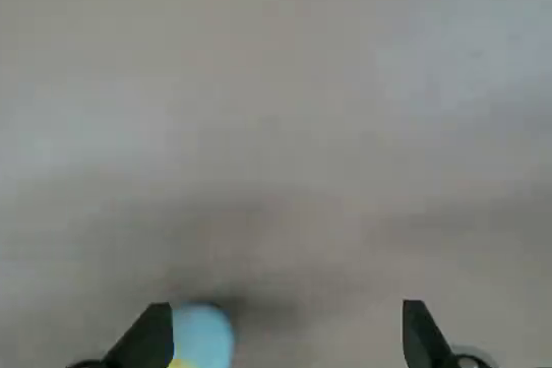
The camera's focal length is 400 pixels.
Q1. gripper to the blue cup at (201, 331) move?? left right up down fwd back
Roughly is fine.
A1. Left by 7 cm / down by 8 cm / forward by 12 cm

